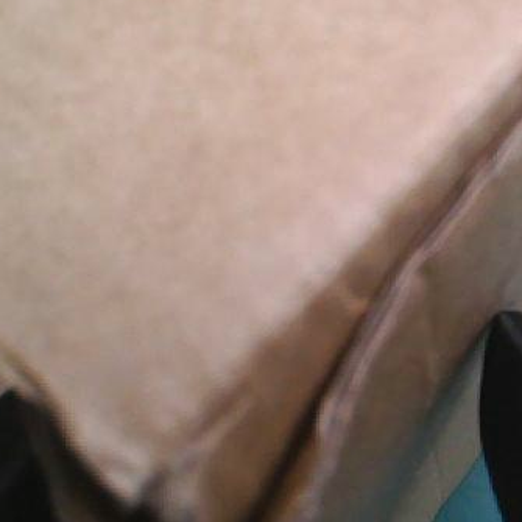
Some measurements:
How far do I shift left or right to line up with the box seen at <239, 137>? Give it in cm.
0.7 left

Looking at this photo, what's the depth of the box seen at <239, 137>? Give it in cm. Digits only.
7.9

